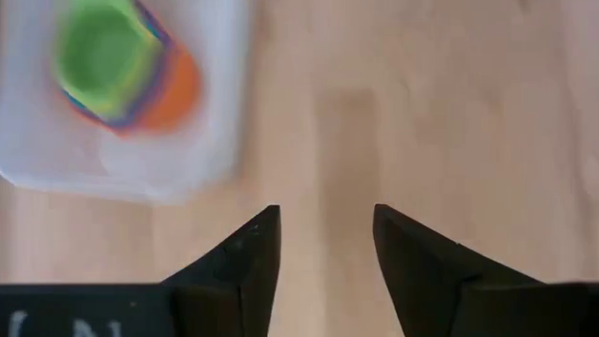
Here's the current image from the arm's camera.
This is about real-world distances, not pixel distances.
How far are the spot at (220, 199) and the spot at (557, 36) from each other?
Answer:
0.29 metres
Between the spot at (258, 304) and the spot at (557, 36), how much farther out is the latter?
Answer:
0.16 metres
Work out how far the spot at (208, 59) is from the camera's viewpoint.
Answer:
0.26 metres
